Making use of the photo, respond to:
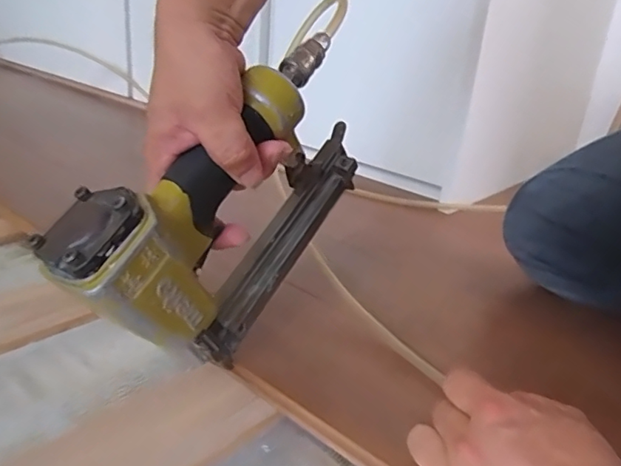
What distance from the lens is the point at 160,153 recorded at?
0.342m

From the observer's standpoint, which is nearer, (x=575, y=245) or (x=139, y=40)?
(x=575, y=245)

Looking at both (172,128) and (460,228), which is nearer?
(172,128)

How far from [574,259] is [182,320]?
34.7 cm

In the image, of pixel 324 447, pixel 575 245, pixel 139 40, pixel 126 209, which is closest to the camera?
pixel 126 209

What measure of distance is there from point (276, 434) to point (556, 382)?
0.238 metres

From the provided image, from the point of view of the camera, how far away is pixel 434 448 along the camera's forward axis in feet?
0.983

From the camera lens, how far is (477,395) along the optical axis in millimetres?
297

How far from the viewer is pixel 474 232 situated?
0.760 m

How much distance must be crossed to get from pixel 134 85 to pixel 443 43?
32.42 inches

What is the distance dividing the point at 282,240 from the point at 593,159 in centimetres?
30.6

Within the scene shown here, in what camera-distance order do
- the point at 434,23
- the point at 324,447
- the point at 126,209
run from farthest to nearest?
1. the point at 434,23
2. the point at 324,447
3. the point at 126,209

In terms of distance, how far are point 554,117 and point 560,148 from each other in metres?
0.081

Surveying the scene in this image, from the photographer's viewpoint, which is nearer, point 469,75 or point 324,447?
point 324,447

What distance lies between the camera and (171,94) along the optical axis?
1.085 ft

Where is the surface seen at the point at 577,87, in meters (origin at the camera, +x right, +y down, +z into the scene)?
(0.575, -0.314, 1.116)

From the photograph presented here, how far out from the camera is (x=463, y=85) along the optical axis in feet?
2.380

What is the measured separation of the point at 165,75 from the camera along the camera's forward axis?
0.338 m

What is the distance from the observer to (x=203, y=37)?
339mm

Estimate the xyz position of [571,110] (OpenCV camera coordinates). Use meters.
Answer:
(0.569, -0.267, 1.129)

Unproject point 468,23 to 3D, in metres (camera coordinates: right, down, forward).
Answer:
(0.209, -0.277, 0.690)

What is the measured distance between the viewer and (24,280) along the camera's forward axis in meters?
0.534

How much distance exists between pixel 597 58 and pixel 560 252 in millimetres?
857
